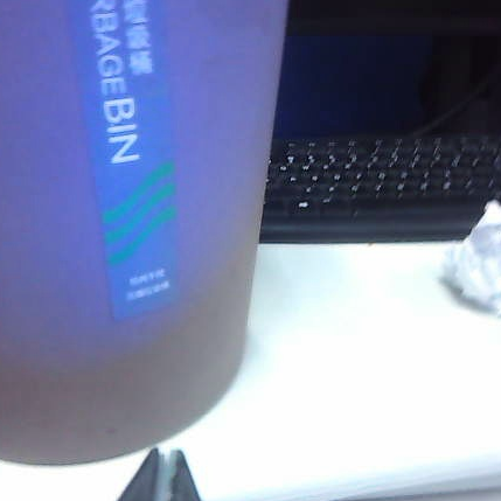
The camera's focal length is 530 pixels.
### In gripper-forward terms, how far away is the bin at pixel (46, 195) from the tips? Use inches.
Around 3.0 in to go.

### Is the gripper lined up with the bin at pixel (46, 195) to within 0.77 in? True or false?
false

